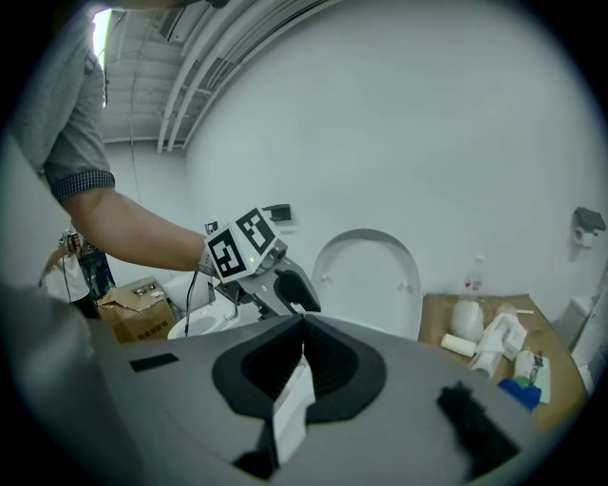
Say the depth of the point at column 269, row 168. (in centimeters) 88
How far away does the point at column 180, row 290 sit from the point where this was shot? (in centimeters) 141
What is the depth value of the point at column 180, row 175? (in centimeters) 185
Does the point at column 298, row 240 appear closer to the camera than the point at column 361, row 150 in this picture? No.
Which is nearest the camera out of the point at column 312, row 308 and the point at column 253, row 309? point at column 312, row 308
